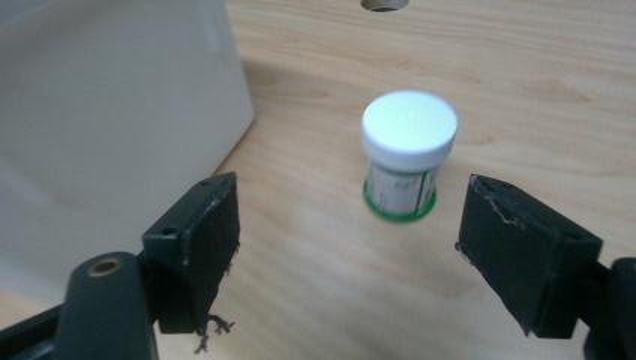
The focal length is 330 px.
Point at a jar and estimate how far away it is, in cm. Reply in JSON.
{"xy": [408, 141], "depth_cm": 13.4}
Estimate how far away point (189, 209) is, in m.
0.08
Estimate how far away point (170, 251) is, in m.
0.07
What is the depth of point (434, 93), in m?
0.23
